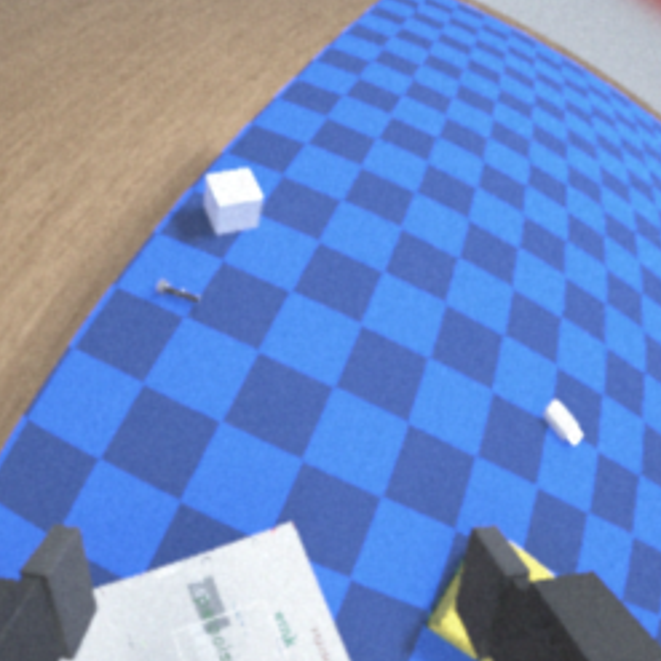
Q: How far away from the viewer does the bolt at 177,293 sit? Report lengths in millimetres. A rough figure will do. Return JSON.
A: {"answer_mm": 336}
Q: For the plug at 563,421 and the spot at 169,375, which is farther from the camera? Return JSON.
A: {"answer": "plug at 563,421"}
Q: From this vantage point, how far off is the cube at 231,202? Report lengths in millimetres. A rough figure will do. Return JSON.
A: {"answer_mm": 355}
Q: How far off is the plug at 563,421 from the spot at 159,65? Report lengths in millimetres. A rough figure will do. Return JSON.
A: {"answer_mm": 2134}
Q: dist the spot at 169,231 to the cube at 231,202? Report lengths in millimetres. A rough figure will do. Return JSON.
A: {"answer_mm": 58}
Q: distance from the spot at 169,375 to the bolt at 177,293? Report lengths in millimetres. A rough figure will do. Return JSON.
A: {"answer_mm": 62}
